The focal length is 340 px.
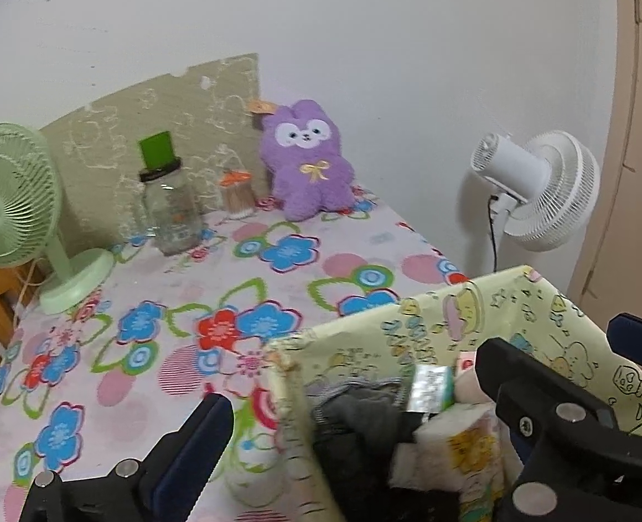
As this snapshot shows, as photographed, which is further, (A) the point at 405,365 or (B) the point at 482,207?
(B) the point at 482,207

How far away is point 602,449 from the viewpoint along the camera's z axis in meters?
0.038

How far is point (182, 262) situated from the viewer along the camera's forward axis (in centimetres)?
48.2

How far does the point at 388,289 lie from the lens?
1.196 feet

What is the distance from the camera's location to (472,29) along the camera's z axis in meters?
0.567

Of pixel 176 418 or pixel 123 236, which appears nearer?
pixel 176 418

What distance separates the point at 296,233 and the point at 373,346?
0.322 m

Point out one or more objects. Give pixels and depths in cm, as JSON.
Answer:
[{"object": "worktop", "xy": [156, 357], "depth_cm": 32.4}, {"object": "tissue pack", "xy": [471, 468], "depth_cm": 11.8}, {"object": "purple plush", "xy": [311, 169], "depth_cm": 51.6}]

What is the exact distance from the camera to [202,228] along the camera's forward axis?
53.8cm

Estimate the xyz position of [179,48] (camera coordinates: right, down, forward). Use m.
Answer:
(-0.256, -0.369, 0.468)

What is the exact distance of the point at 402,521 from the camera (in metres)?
0.128

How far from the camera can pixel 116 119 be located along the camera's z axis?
492mm

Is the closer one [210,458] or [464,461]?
[210,458]

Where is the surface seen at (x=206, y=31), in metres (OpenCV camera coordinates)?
(-0.211, -0.396, 0.467)

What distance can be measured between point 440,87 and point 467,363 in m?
0.634

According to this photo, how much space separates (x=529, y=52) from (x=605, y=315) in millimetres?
944

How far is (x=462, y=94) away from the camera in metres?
0.650

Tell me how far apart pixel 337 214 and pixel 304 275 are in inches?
6.47
